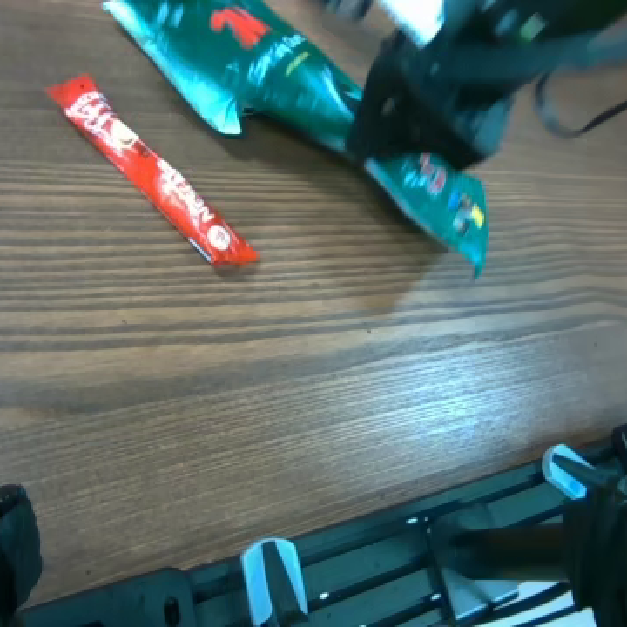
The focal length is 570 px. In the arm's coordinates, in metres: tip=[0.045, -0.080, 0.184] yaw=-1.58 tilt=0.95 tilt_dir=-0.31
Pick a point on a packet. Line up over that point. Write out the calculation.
Packet: pixel (155, 176)
Going straight down, the gripper lands at: (142, 553)
Gap right in the image ≈ -0.020 m (as if seen from straight overhead; perspective puts the point's pixel right of the landing spot)
Gap up in the image ≈ 0.203 m
Image right, in the arm's axes = (cos(yaw), sin(yaw)) = (cos(-1.58), sin(-1.58)) = (-0.009, -1.000)
Image up, in the arm's axes = (-sin(yaw), cos(yaw)) = (1.000, -0.009)
Move = gap right * image right + gap up * image up = -0.020 * (-0.009, -1.000) + 0.203 * (1.000, -0.009) = (0.203, 0.018) m
Target = tip + move = (0.045, -0.080) + (0.203, 0.018) = (0.248, -0.062) m
Distance to move = sqrt(0.203^2 + 0.018^2) = 0.204 m
Lined up to begin with (within 0.02 m)? 0.204 >= 0.02, so no
